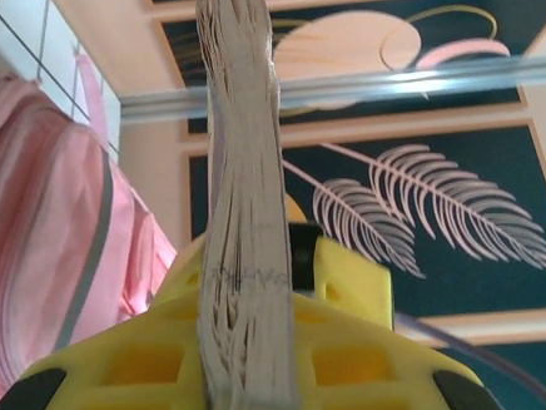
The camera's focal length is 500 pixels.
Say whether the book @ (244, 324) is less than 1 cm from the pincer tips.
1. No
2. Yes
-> 1
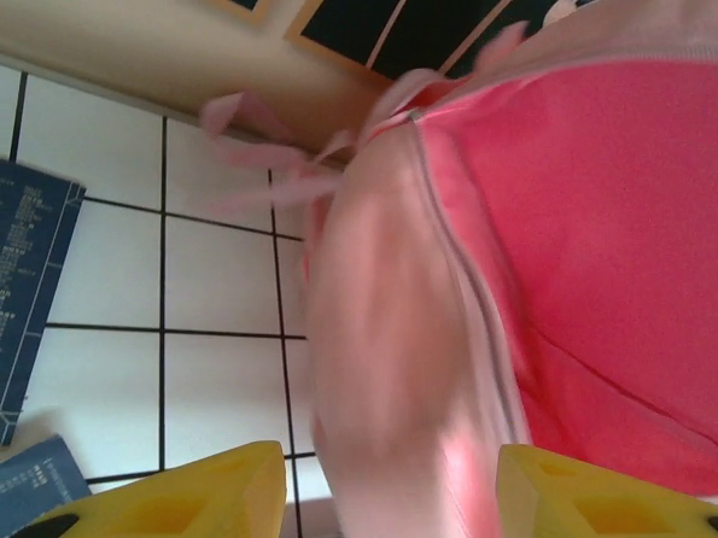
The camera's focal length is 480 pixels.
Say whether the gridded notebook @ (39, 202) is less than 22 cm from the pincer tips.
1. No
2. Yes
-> 1
